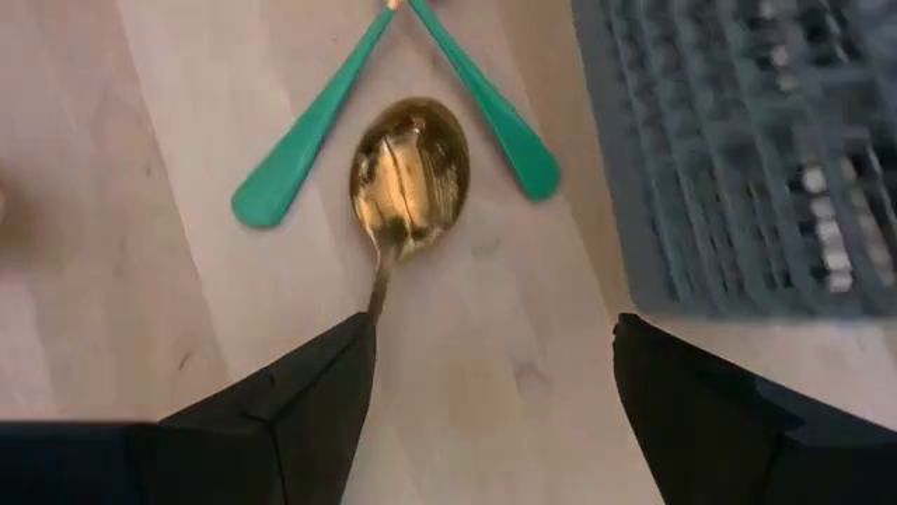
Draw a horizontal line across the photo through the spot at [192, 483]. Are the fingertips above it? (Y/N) Y.
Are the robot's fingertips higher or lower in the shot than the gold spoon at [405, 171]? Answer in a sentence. In the shot, the robot's fingertips appear lower than the gold spoon at [405, 171].
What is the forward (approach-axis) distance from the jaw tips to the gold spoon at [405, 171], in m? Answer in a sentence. Looking down the gripper's axis, the fingertips are behind the gold spoon at [405, 171] by 0.058m.
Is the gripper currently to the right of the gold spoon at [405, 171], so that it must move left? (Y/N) Y
